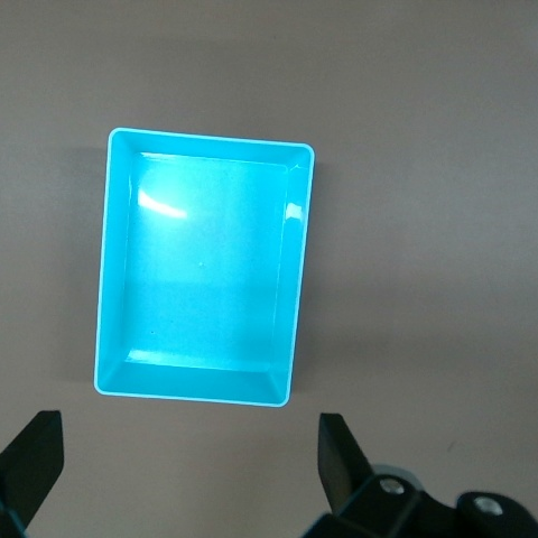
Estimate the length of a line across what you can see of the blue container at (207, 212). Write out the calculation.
Actual size ~ 32.3 cm
Opposite edges: (194, 399), (212, 136)
Size in pixels = sqrt((212 - 194)**2 + (399 - 136)**2) = 264 px
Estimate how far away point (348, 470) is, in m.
0.12
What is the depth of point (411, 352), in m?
0.64
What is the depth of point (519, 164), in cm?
61.9
